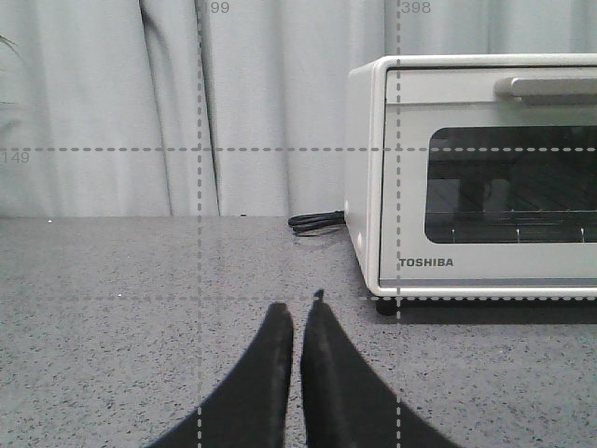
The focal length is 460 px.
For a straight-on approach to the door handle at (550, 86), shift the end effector 16.1 cm to the right and 4.0 cm up.
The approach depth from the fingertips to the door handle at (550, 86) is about 20.0 cm.
